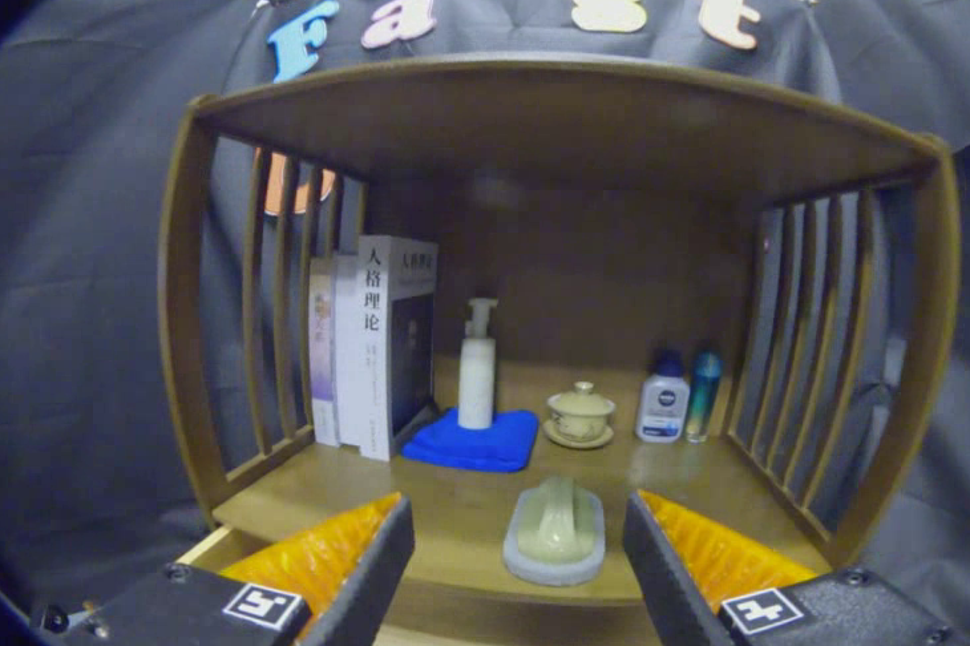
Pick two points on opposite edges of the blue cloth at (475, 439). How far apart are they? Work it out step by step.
True span ≈ 14.0 cm
Opposite edges: (412, 437), (535, 442)
Apparent span = √((535 - 412)² + (442 - 437)²) = 123 px
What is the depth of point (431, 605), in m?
0.34
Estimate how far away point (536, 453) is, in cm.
48.6
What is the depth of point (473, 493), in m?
0.38
